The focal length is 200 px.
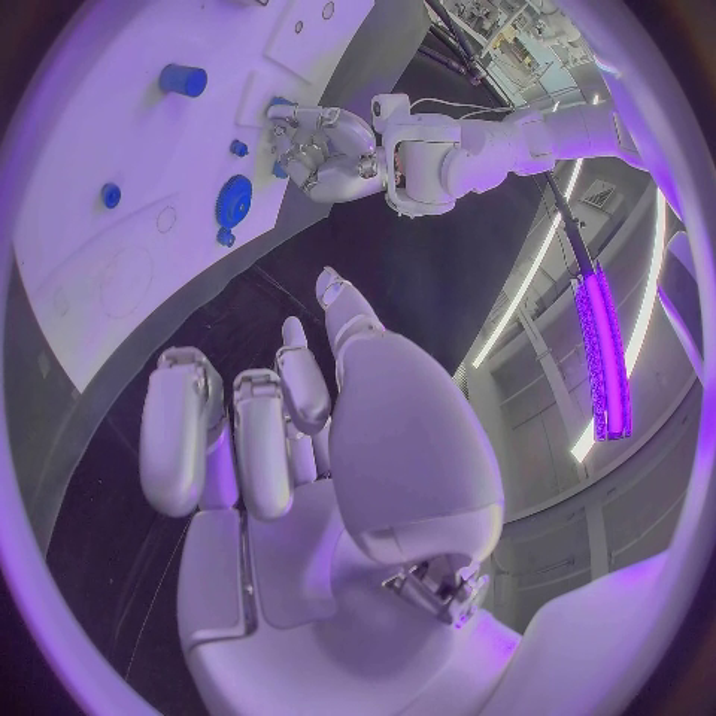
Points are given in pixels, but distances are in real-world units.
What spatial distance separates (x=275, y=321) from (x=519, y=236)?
1.477m

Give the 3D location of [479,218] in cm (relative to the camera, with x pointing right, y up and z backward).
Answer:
(71.4, 62.2, -88.8)

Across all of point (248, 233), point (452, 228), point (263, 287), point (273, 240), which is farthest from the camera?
point (452, 228)

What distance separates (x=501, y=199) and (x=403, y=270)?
728 mm

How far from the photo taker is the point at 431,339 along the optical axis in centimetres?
117.2

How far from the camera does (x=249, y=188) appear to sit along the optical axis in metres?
0.211

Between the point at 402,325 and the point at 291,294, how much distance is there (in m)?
0.629

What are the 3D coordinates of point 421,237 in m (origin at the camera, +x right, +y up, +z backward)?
(0.360, 0.494, -0.932)

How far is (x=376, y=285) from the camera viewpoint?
102.9 cm

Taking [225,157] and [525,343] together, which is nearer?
[225,157]

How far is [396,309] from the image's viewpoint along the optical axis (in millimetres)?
1088

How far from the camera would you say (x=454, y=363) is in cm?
125.2

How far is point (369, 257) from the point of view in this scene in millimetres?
966

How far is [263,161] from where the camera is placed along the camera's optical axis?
21.9 centimetres

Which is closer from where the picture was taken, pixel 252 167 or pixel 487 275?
pixel 252 167

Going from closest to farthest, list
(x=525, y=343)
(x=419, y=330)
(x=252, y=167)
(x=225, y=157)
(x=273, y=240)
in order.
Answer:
1. (x=225, y=157)
2. (x=252, y=167)
3. (x=273, y=240)
4. (x=419, y=330)
5. (x=525, y=343)

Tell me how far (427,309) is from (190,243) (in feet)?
3.658

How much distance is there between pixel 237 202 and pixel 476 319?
1324mm

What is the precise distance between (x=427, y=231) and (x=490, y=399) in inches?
80.84

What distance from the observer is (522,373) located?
215.1cm

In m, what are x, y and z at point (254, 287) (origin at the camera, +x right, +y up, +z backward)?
(-0.366, 0.213, -0.690)

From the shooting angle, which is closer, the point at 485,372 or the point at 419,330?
the point at 419,330

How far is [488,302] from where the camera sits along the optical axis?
3.564ft
